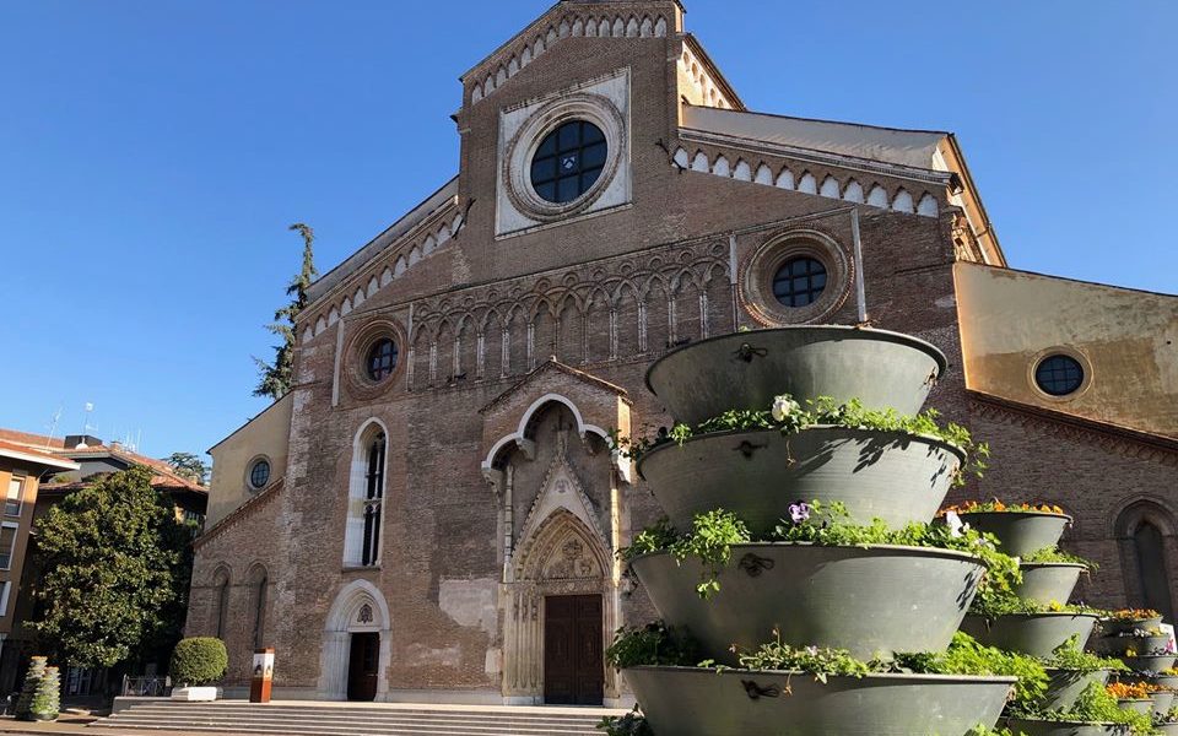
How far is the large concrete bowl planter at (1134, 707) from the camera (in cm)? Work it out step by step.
Edge pixels: (1118, 705), (1154, 704)
Physical span ≈ 35.1 cm
Apparent span = √((1154 - 1118)² + (705 - 704)²) = 36 px
Focal length ≈ 930 px
Distance = focal length × physical span / apparent span = 930 × 35.1 / 36 = 906.8 cm
